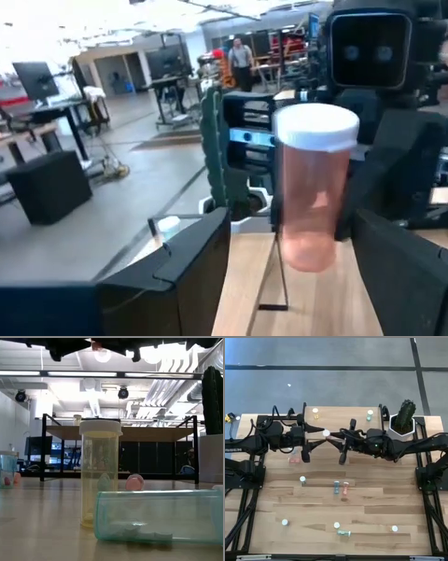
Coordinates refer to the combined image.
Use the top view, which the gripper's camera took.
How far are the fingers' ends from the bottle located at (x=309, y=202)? My estimate: 0.010 metres.
